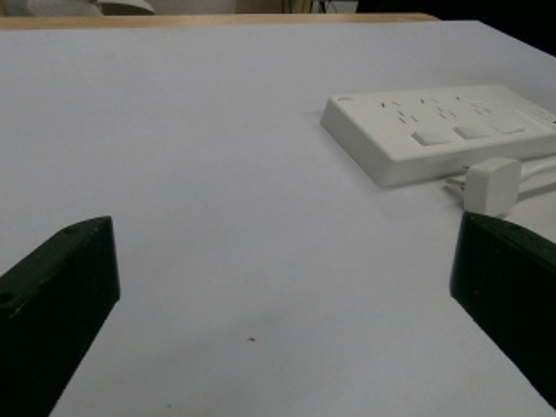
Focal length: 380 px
| depth of the strip near (440, 131) | 30.1 centimeters. |
| pixel (6, 61) depth (from camera) | 29.3 centimeters. |
| pixel (47, 317) observed depth | 6.3 centimeters. |
| pixel (119, 92) or pixel (205, 183) in front | Pixel (205, 183). |
| shallower of pixel (353, 125) and pixel (289, 284) | Pixel (289, 284). |
